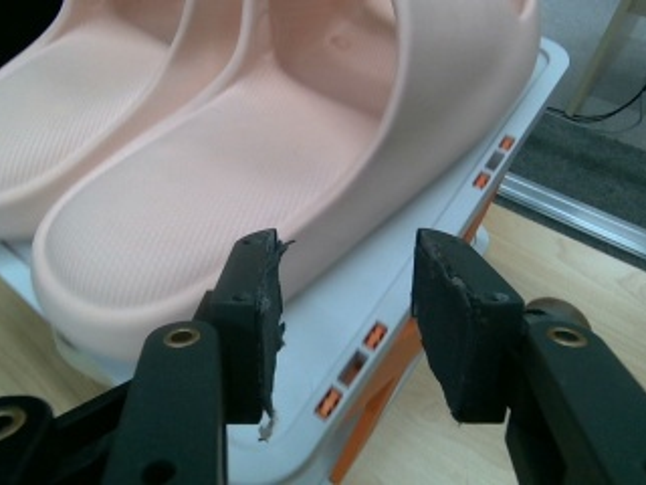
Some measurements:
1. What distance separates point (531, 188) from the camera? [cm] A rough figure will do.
Somewhere near 123 cm.
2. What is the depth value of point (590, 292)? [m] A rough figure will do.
Roughly 0.34 m.
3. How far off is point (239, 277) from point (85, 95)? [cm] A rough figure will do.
I'd say 16 cm.
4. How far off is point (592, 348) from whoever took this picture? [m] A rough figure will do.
0.07 m or so.
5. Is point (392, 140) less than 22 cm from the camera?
yes
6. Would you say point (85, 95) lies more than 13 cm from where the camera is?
yes
